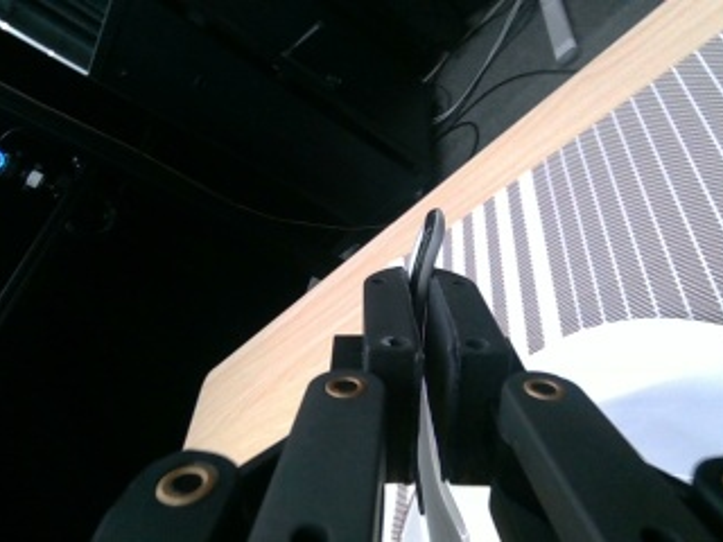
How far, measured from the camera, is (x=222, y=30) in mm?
1437

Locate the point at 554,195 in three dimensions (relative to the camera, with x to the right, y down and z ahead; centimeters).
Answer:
(12.6, -4.9, 31.8)

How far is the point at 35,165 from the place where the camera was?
1320 millimetres

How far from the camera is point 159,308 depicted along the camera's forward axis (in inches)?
56.29

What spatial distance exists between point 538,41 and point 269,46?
35.64 inches

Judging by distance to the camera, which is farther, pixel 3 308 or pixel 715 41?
pixel 3 308

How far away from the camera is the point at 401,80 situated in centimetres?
190.0

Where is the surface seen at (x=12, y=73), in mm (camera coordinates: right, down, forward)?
(-927, -526, 1301)

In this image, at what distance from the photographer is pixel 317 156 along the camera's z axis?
1.621 meters

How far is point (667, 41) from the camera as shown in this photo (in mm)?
296

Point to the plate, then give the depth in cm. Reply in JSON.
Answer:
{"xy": [701, 389], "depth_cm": 19.2}

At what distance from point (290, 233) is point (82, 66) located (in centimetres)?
78.7

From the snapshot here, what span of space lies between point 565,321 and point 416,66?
2.190m

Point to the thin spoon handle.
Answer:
(432, 240)

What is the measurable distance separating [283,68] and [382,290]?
157.1 cm

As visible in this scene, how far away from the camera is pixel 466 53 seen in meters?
2.110

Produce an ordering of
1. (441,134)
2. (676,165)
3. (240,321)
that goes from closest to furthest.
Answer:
1. (676,165)
2. (240,321)
3. (441,134)

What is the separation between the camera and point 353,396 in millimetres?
68

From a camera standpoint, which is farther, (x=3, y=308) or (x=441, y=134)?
(x=441, y=134)
